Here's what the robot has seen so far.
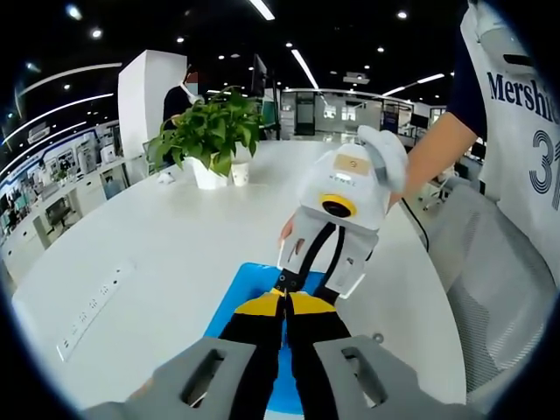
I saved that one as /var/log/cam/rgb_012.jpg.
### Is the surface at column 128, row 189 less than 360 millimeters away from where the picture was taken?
No.

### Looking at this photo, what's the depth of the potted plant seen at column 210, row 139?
481 millimeters.

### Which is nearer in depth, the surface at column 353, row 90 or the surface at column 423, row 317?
The surface at column 423, row 317 is closest.

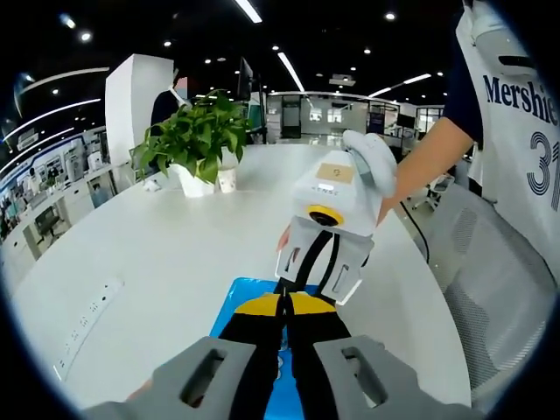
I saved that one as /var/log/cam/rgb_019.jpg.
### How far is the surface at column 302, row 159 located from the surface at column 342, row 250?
roughly 922 millimeters

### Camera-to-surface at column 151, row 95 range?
2011 millimeters, roughly.

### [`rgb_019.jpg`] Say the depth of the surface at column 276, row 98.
Looks like 5179 millimeters.

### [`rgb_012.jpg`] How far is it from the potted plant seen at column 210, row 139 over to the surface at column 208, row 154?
roughly 47 millimeters

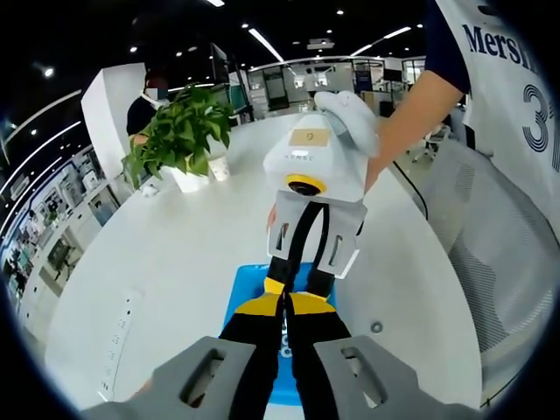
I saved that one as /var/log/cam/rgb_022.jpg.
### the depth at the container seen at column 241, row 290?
Close to 222 millimeters.

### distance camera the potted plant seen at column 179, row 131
Looks like 397 millimeters.

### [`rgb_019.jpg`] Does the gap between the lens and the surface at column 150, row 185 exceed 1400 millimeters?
No.

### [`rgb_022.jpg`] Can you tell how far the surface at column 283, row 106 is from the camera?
It's 5289 millimeters away.

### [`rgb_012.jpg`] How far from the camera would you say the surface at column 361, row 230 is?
Roughly 158 millimeters from the viewpoint.

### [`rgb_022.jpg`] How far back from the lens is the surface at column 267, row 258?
The depth is 305 millimeters.

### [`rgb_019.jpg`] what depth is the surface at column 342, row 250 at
Roughly 166 millimeters from the viewpoint.

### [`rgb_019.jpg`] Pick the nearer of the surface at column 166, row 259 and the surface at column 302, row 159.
Should be the surface at column 166, row 259.

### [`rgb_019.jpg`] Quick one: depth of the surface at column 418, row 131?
That's 3994 millimeters.

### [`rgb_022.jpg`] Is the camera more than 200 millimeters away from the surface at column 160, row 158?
Yes.

